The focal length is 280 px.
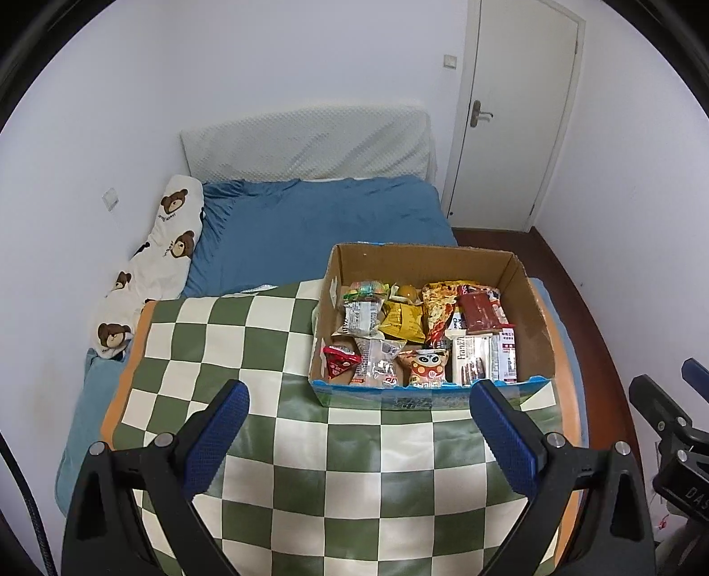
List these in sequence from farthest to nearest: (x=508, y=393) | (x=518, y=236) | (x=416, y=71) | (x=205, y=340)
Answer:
(x=518, y=236) → (x=416, y=71) → (x=205, y=340) → (x=508, y=393)

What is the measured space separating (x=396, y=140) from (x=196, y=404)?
158.6 cm

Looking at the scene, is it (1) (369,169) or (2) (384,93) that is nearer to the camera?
(2) (384,93)

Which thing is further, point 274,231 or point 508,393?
point 274,231

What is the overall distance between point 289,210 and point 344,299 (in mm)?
1009

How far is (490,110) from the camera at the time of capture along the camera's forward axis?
1315 millimetres

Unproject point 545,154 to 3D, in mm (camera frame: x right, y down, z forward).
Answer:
(1411, -1017, 1497)

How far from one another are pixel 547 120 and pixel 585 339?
1.525 metres

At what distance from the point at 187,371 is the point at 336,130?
1.453 metres

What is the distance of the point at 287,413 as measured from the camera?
368mm

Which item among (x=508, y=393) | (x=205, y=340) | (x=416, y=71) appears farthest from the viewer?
(x=416, y=71)

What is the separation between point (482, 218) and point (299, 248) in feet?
5.085

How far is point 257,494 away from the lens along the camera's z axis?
0.964 ft

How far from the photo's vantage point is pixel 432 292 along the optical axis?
47.7 centimetres

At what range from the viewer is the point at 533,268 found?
1.749 m

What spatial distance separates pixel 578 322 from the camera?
142.1cm

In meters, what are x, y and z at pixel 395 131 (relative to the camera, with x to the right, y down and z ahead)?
(0.235, -0.913, 1.396)

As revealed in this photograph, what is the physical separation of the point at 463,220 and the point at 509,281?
1719 mm

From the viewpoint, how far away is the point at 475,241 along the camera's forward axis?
6.288ft

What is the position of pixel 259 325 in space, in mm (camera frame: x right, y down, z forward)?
(-161, 62, 445)

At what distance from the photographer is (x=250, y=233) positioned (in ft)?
3.990

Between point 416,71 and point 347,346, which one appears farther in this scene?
point 416,71

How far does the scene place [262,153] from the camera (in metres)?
1.437
